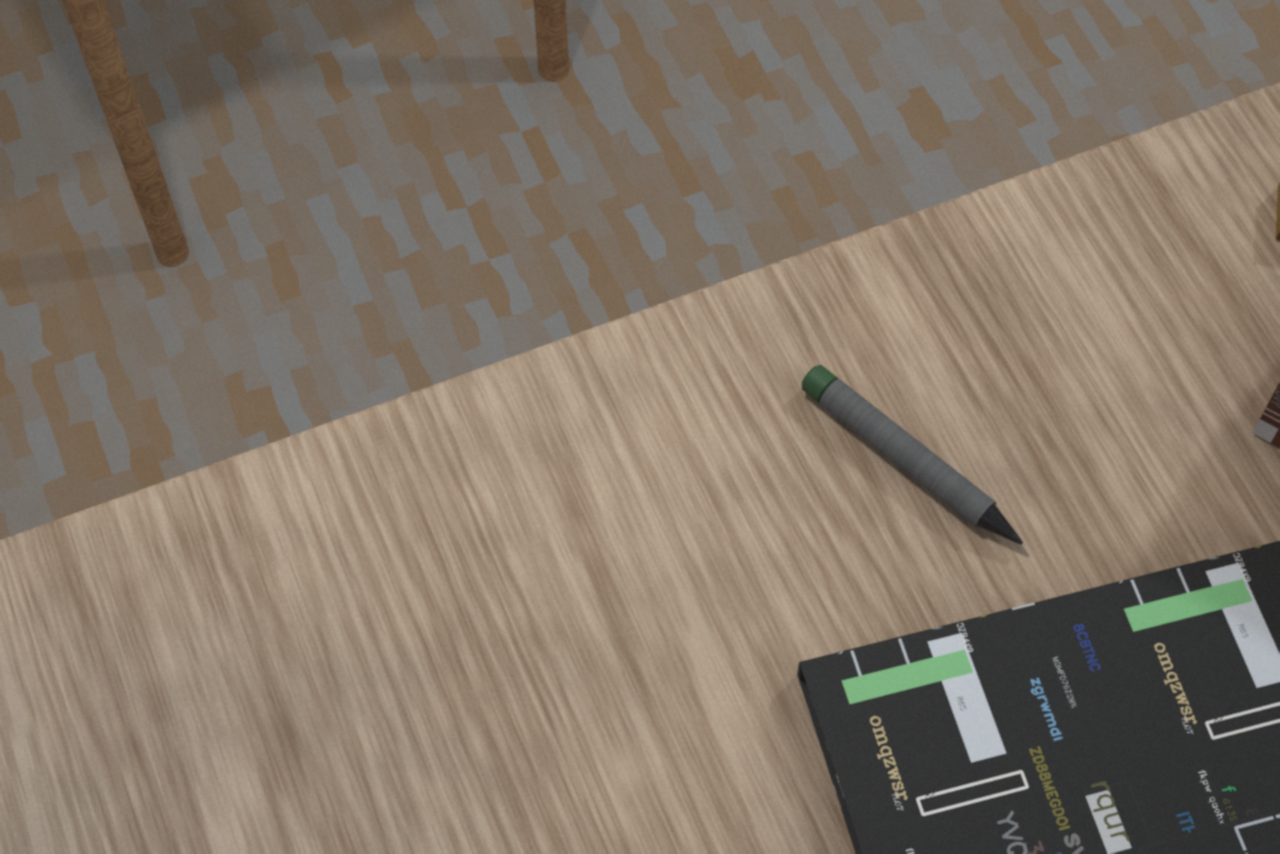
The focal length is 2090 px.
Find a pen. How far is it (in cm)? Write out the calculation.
Position in the image: (907, 452)
Endpoints: (807, 373), (1021, 543)
Span in the image = sqrt((1021 - 807)**2 + (543 - 373)**2) = 273 px
Real span ~ 8.6 cm
Distance from the camera = focal length * real span / span in the image = 2090 * 8.6 / 273 = 65.8 cm
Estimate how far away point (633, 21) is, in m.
1.919
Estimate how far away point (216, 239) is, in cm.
180.3
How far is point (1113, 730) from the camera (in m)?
0.606
